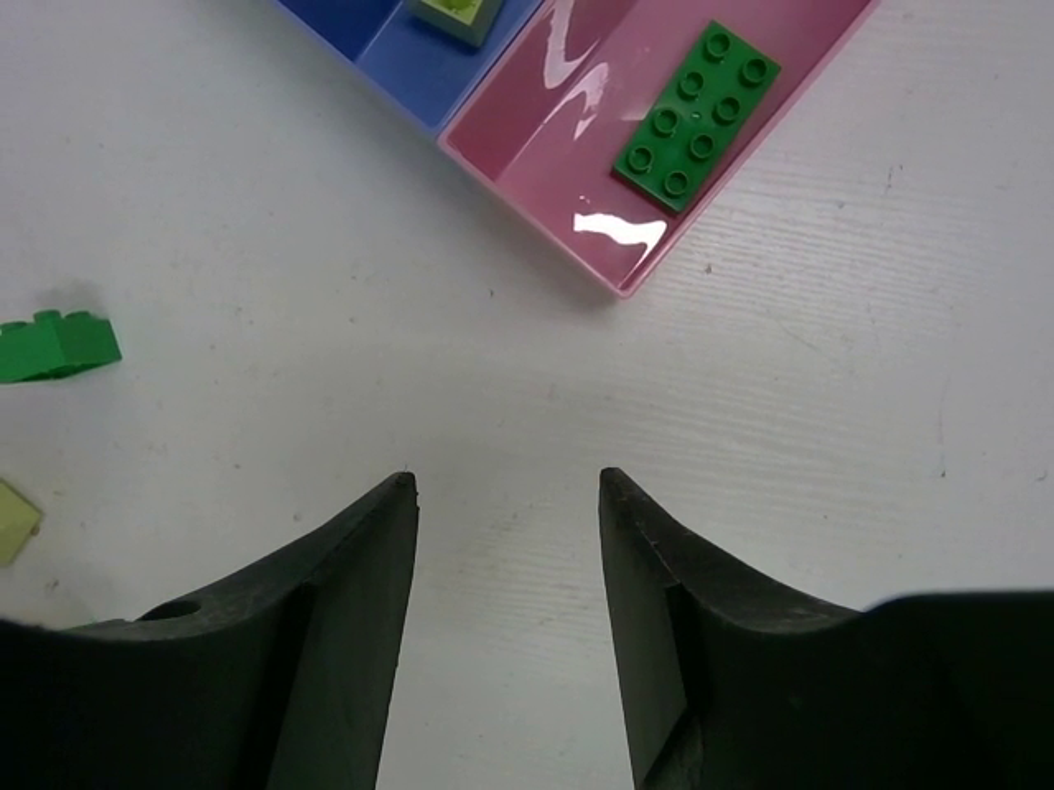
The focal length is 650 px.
The pink bin at <539, 132> lies at a distance from the dark green lego at <722, 81> of about 2.8 in.
The width across the dark green lego at <722, 81> works out to 1.3 in.
The picture puts the pink bin at <539, 132> at a depth of 10.1 in.
The physical length of the dark green lego at <722, 81> comes to roughly 2.5 in.
